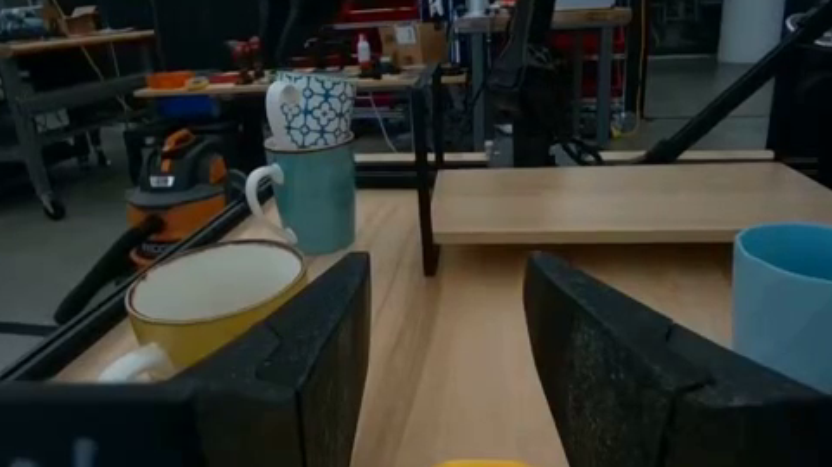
- the yellow mug at [204, 294] L/R of the jaws: Left
- gripper aim correction toward the pale teal mug at [793, 336]: 21.0 centimetres right, 13.4 centimetres down
- remaining stroke from the jaw tips to the pale teal mug at [793, 336]: 17.4 centimetres
- approach-axis distance from the jaw tips to the yellow mug at [204, 294]: 15.6 centimetres
